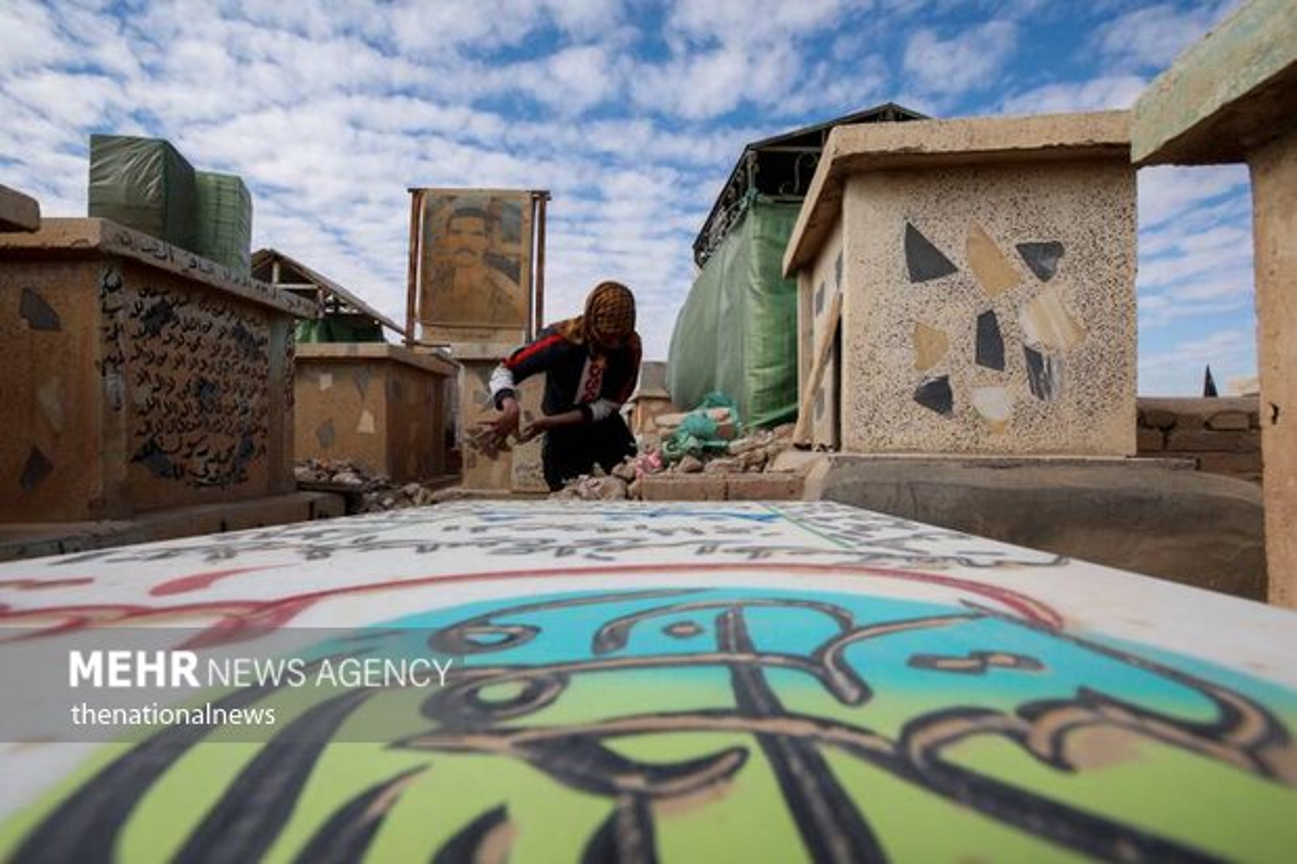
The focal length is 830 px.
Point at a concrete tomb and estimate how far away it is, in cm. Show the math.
Location: (973, 285)
Opposite edges: (885, 448), (1061, 118)
Span in pixels = sqrt((1061 - 885)^2 + (448 - 118)^2) = 374 px
True span: about 115.7 cm
Distance from the camera = focal length * true span / span in pixels = 830 * 115.7 / 374 = 256.8 cm
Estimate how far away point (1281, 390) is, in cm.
161.5
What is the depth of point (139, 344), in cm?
263.9
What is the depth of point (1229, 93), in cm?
154.4
